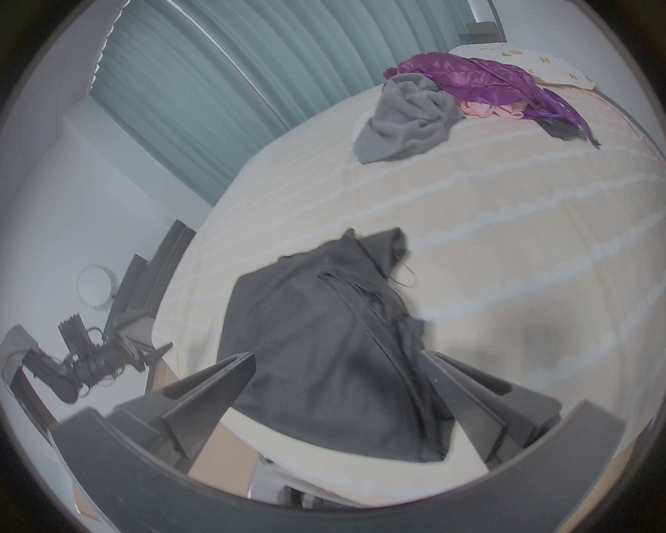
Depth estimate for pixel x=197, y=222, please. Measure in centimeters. ~200.4 centimeters
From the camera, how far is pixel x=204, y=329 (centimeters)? ~32.9 centimeters
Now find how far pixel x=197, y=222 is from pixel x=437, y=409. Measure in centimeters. ~275.9 centimeters
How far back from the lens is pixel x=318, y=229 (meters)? ~0.282 meters
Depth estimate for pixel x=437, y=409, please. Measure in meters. ~0.098 meters
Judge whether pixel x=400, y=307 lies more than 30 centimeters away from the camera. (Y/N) N
